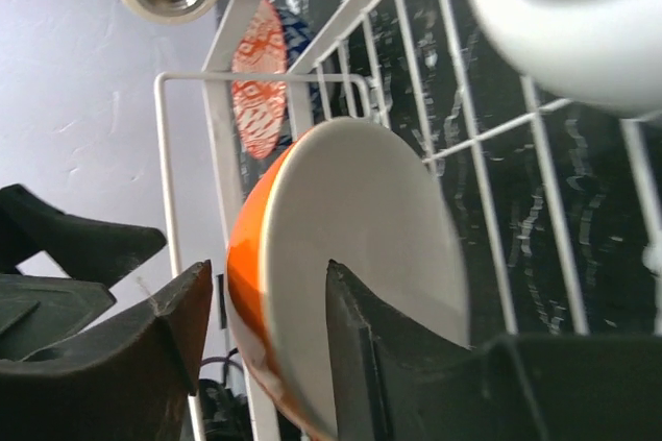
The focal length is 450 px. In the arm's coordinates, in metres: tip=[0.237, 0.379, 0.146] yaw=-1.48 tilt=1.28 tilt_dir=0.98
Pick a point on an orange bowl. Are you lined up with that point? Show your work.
Orange bowl: pixel (345, 204)
Going straight down, the gripper lands at: (381, 257)
Error right in the picture: about -0.005 m
Error up in the picture: about 0.020 m
Picture right, in the arm's axes = (cos(yaw), sin(yaw)) = (cos(-1.48), sin(-1.48)) = (0.091, -0.996)
Picture up, in the arm's axes = (-sin(yaw), cos(yaw)) = (0.996, 0.091)
Move = error right * picture right + error up * picture up = -0.005 * (0.091, -0.996) + 0.020 * (0.996, 0.091) = (0.019, 0.007) m
New position = tip + move = (0.237, 0.379) + (0.019, 0.007) = (0.256, 0.386) m
Distance to move = sqrt(0.019^2 + 0.007^2) = 0.02025 m
Lined up (within 0.02 m)? 0.02025 >= 0.02, so no
